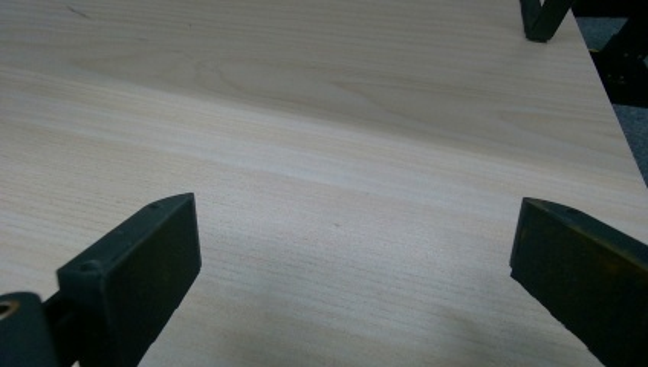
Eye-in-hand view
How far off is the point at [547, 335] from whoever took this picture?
Approximately 0.141 meters
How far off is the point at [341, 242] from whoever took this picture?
Approximately 0.168 meters
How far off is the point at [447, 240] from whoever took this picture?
Approximately 0.169 meters
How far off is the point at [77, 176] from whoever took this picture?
Approximately 0.191 meters
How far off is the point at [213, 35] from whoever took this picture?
Approximately 0.289 meters
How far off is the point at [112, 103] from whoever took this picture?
Approximately 0.232 meters
